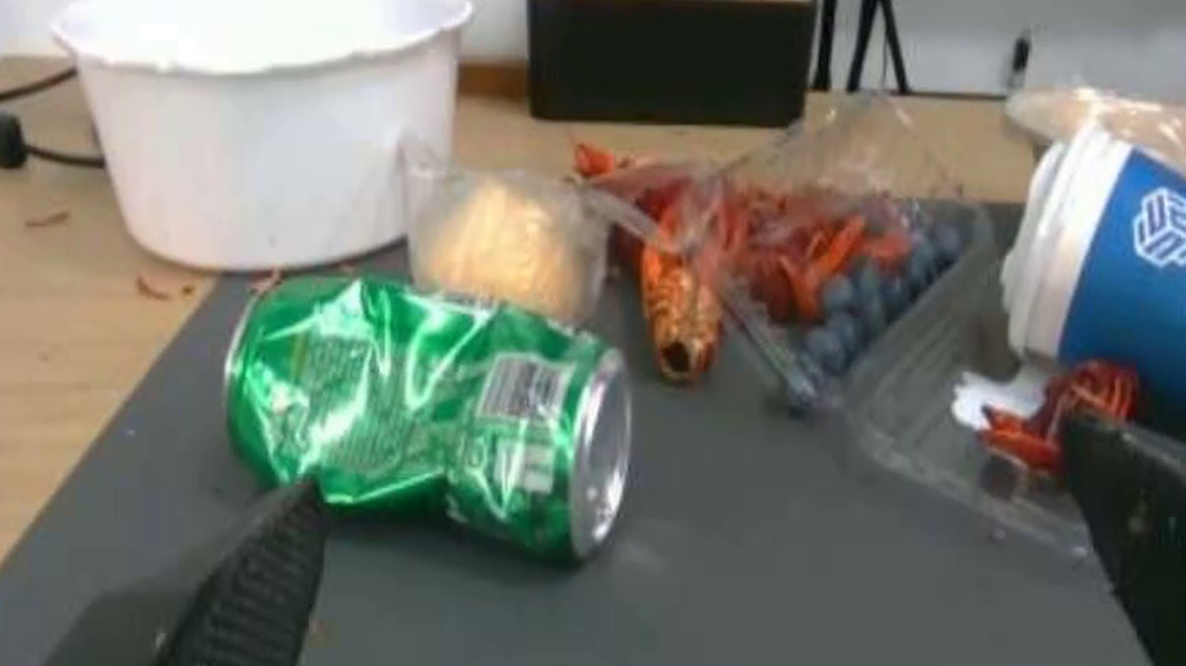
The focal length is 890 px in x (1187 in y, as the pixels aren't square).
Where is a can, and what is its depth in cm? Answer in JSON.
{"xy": [471, 411], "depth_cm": 30.1}
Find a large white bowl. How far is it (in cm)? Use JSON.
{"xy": [253, 98], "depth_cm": 42.4}
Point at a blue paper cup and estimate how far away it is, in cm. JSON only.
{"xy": [1137, 271], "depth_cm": 36.7}
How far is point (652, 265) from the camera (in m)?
0.44
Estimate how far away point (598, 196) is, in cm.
46.6
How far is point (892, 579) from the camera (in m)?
0.31
